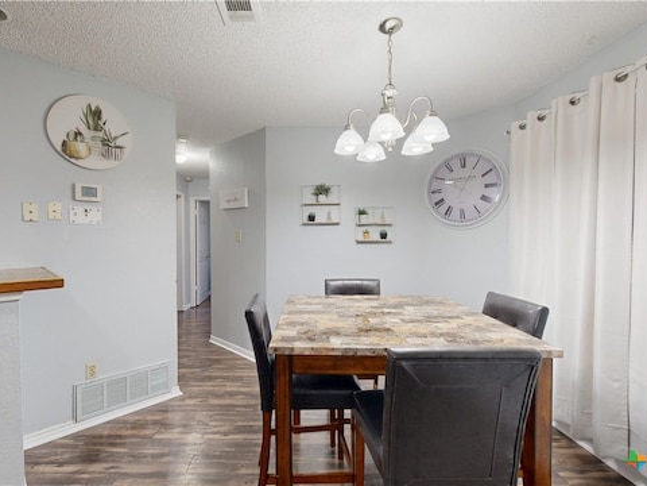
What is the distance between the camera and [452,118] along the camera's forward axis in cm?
320

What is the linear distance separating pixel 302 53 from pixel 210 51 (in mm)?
544

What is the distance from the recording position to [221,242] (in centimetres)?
381

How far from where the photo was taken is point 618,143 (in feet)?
6.13

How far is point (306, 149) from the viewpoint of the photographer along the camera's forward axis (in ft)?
10.8

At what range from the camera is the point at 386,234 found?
10.9ft

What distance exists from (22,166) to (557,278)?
133 inches

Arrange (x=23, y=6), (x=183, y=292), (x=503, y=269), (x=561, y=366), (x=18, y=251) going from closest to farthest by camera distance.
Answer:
(x=23, y=6) < (x=18, y=251) < (x=561, y=366) < (x=503, y=269) < (x=183, y=292)

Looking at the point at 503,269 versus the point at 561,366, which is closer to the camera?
the point at 561,366

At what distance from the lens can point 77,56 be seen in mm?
1912

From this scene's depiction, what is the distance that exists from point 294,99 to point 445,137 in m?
1.46

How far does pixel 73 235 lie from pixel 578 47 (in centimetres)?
331

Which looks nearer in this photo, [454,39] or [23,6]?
[23,6]

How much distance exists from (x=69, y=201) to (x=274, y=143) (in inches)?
72.4

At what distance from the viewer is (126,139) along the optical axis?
230 centimetres

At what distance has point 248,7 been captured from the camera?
1545mm

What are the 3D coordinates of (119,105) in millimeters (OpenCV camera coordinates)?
(-1472, -982, 2279)

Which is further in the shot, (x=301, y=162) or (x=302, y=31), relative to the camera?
(x=301, y=162)

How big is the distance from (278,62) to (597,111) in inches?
73.3

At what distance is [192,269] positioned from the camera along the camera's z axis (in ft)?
19.2

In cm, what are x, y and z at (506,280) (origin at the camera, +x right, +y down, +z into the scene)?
(154, 32, 297)

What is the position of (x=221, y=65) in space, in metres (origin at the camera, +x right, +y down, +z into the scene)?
(-0.66, -1.14, 2.09)

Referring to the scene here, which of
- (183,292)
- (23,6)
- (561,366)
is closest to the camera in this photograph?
(23,6)
